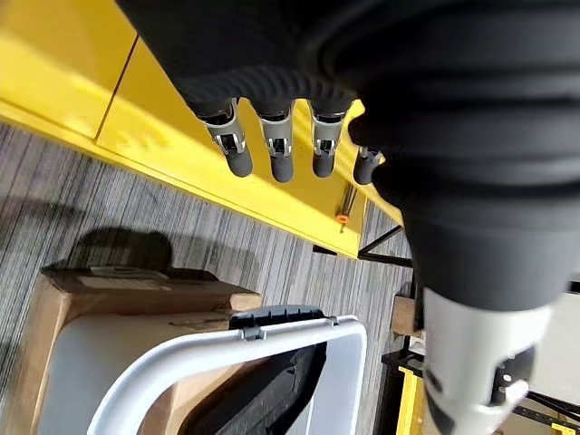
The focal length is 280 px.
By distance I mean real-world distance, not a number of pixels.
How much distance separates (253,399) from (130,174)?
476mm

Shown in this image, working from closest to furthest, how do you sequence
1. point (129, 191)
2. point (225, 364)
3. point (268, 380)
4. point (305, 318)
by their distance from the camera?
point (225, 364) < point (268, 380) < point (305, 318) < point (129, 191)

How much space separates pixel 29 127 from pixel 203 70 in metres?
0.368

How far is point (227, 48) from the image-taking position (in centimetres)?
6.9

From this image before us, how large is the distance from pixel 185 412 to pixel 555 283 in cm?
31.7

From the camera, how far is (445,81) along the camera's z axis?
0.046m

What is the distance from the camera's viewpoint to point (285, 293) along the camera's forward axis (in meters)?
0.910

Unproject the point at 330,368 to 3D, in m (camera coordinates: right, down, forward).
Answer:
(0.055, 0.219, 0.461)

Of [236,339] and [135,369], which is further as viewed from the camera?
[236,339]

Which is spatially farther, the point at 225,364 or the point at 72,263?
the point at 72,263

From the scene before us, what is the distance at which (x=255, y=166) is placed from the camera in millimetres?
563

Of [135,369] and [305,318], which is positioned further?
[305,318]

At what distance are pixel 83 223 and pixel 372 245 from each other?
0.746 metres

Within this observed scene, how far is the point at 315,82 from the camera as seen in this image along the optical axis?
0.077 metres

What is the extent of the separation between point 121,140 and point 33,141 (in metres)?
0.195

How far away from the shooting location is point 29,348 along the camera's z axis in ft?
1.343

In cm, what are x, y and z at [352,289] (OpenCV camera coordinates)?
(24.0, 24.2, 122.4)

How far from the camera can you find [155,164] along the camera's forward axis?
1.363 ft

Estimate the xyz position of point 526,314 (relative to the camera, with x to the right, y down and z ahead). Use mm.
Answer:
(47, 16, 58)

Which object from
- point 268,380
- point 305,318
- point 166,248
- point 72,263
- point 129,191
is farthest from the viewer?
point 166,248

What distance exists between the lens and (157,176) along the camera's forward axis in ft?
1.376

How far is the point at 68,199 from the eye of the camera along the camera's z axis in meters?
0.486

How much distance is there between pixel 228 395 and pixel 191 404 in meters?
0.036
